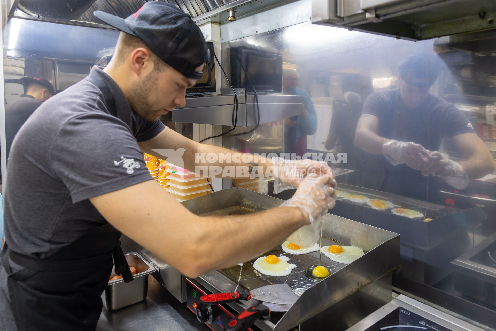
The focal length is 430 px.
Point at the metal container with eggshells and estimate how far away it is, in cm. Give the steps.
Pixel: (130, 288)
Opposite edges: (108, 310), (147, 261)
Apparent size = √((147 − 108)² + (310 − 261)²) = 63 px
Actual size ≈ 19.5 cm
Distance = focal length × actual size ÷ apparent size = 430 × 19.5 ÷ 63 = 133.1 cm
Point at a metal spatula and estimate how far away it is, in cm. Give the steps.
Pixel: (275, 294)
Opposite edges: (251, 292), (299, 296)
Apparent size = √((299 − 251)² + (296 − 292)²) = 48 px
Actual size ≈ 12.0 cm
Distance = focal length × actual size ÷ apparent size = 430 × 12.0 ÷ 48 = 107.5 cm
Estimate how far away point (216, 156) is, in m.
1.352
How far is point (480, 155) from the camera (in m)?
1.065
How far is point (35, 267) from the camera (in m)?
0.916
